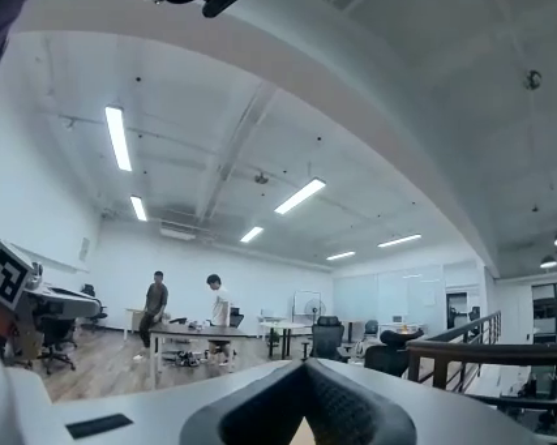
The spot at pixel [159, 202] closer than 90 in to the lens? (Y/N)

N.

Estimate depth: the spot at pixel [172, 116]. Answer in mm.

2557 mm from the camera.

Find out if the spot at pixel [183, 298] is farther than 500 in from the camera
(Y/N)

N.

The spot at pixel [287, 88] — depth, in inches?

Estimated at 35.2 in.

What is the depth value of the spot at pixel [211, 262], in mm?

The depth is 5662 mm.

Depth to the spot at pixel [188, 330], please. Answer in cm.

Approximately 220.4 cm.

